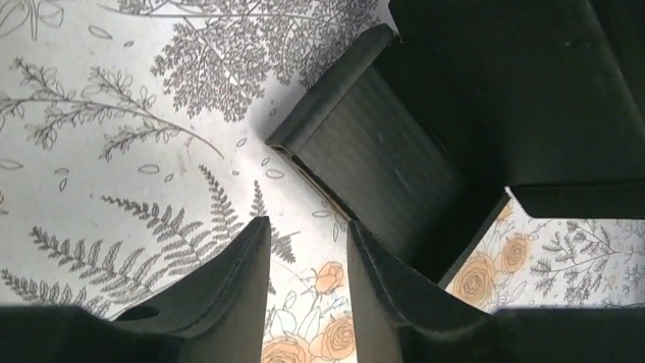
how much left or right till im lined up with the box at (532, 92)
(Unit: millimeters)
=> Roughly 98 millimeters right.
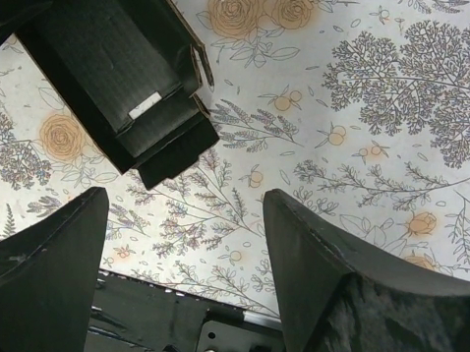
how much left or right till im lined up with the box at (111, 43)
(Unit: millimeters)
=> Roughly 58 millimeters left.
